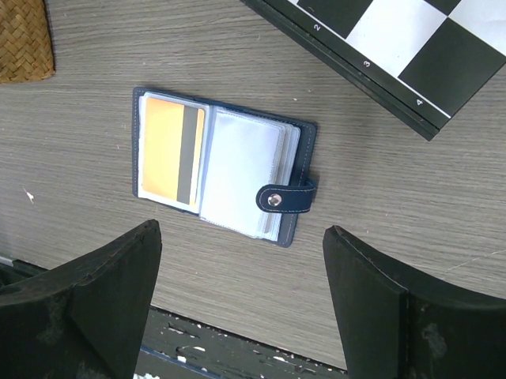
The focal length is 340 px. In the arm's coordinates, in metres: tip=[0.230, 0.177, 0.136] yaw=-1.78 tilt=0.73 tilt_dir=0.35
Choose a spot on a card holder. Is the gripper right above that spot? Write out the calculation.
Card holder: at (222, 154)
Spot straight below the gripper: (316, 172)
Offset right in the picture ≈ -0.073 m
Offset up in the picture ≈ 0.009 m
Picture right, in the arm's axes = (cos(yaw), sin(yaw)) = (cos(-1.78), sin(-1.78)) = (-0.208, -0.978)
Picture up, in the arm's axes = (-sin(yaw), cos(yaw)) = (0.978, -0.208)
Move = offset right · picture right + offset up · picture up = -0.073 · (-0.208, -0.978) + 0.009 · (0.978, -0.208) = (0.024, 0.070) m
Target = tip + move = (0.230, 0.177) + (0.024, 0.070) = (0.254, 0.247) m
Length of the move = √(0.024² + 0.070²) = 0.074 m
Lined up (within 0.02 m)? 0.074 ≥ 0.02, so no
